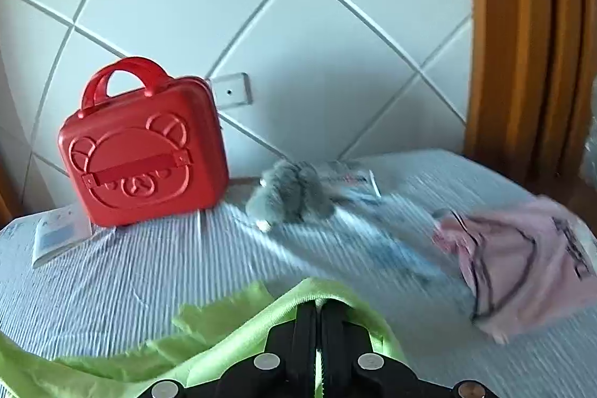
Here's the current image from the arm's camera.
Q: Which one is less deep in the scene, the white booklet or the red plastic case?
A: Comparing the white booklet with the red plastic case, the nearer to the camera is the red plastic case.
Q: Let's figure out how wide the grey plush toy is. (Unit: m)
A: Edge to edge, the grey plush toy spans 0.124 m.
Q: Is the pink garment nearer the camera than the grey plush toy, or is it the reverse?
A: Between the pink garment and the grey plush toy, the one more in the foreground is the pink garment.
